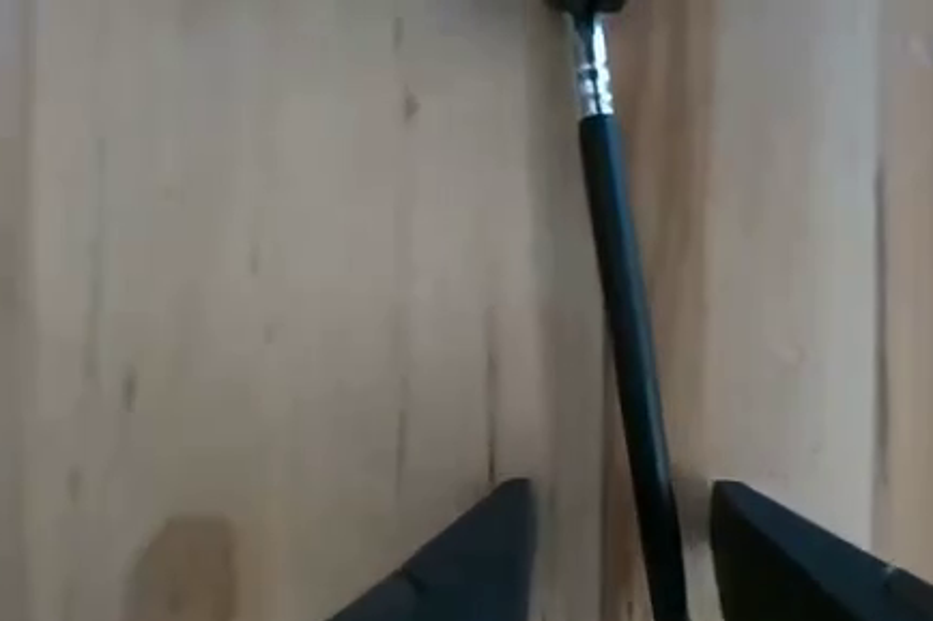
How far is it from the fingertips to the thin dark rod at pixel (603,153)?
Around 53mm.
